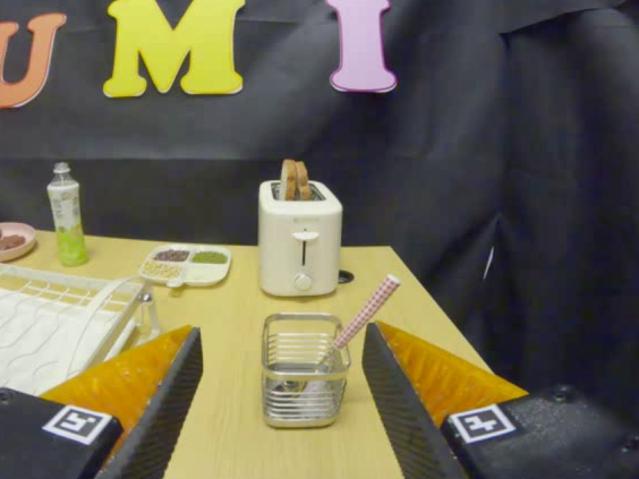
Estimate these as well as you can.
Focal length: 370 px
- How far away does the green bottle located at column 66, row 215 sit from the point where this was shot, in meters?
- Roughly 0.546 meters.
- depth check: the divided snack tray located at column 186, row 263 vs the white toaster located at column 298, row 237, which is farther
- the divided snack tray
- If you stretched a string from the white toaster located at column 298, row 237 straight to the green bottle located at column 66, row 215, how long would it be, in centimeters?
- It comes to 42.8 centimeters.
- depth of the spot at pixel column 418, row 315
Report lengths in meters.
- Estimated at 0.538 meters.
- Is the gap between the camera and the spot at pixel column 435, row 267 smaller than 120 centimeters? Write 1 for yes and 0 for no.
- 1
